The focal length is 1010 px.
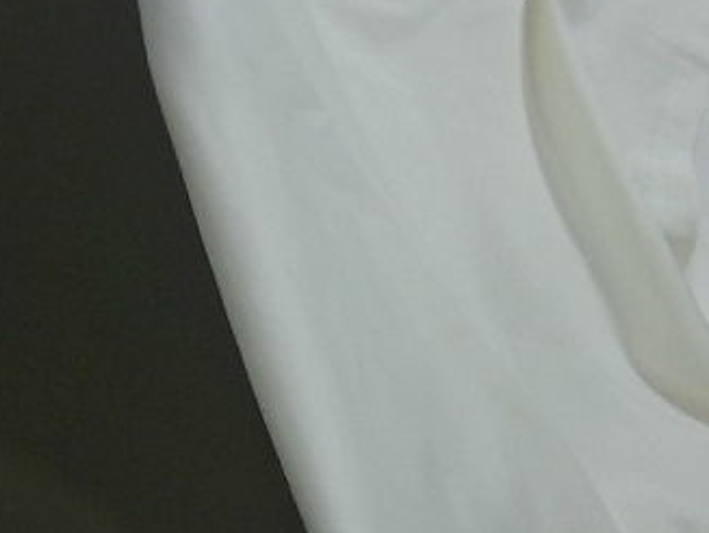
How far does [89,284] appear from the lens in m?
0.316

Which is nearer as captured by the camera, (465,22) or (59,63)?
(59,63)

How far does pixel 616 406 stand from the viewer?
0.353 m

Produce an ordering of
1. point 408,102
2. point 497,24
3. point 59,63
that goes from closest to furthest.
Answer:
point 59,63
point 408,102
point 497,24

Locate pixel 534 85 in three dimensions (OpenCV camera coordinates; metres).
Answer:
(0.068, -0.068, 0.381)

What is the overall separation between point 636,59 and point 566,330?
0.411ft

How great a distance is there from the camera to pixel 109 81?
12.60 inches

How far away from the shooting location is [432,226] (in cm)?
34.2

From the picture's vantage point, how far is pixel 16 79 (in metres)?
0.307

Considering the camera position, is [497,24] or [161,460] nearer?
[161,460]

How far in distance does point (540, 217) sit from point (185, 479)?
0.512ft

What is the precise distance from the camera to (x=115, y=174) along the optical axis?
12.60 inches

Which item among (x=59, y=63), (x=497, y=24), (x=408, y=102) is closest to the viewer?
(x=59, y=63)

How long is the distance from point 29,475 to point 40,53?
13.0 cm

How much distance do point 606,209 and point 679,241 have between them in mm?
51

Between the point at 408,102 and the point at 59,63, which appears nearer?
the point at 59,63

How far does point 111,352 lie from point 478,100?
15.7 cm

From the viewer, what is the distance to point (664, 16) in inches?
16.58

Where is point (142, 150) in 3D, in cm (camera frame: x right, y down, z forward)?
(-6.9, -3.8, 32.4)

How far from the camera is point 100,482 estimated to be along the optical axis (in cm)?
31.7

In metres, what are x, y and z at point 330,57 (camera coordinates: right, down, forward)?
(-0.008, -0.069, 0.333)

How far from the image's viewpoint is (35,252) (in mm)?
308

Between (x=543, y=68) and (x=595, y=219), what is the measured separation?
0.061 metres
